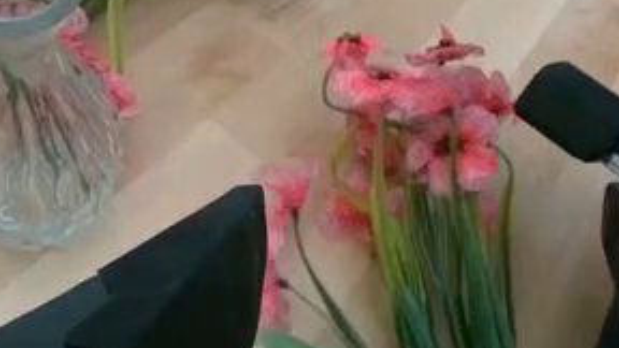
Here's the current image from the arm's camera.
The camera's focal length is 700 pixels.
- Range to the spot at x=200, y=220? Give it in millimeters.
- 92 mm from the camera.
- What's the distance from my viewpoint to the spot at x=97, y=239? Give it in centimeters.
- 26.5 cm.
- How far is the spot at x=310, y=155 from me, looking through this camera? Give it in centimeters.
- Maybe 30.6 cm.
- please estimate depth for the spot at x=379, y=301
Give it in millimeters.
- The spot at x=379, y=301 sits about 275 mm away.
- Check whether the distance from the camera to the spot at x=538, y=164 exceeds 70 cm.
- no
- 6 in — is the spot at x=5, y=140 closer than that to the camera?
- no
